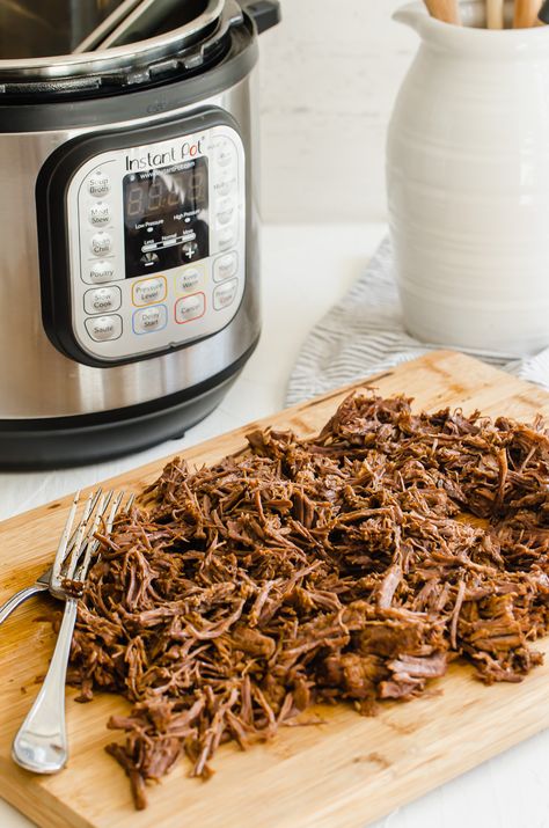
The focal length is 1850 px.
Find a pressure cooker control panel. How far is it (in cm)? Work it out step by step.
Location: (154, 244)
Opposite edges: (101, 363), (207, 126)
Span in pixels = √((207 − 101)² + (363 − 126)²) = 260 px
Physical span ≈ 17.1 cm
Distance from the camera = focal length × physical span / span in pixels = 1850 × 17.1 / 260 = 121.7 cm
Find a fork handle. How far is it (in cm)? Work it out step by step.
Location: (49, 709)
Opposite edges: (35, 771), (72, 598)
Span in pixels = √((72 − 35)² + (771 − 598)²) = 177 px
Physical span ≈ 9.7 cm
Distance from the camera = focal length × physical span / span in pixels = 1850 × 9.7 / 177 = 101.4 cm
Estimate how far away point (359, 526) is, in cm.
112.8
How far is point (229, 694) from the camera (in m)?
1.023
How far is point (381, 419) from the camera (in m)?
1.270
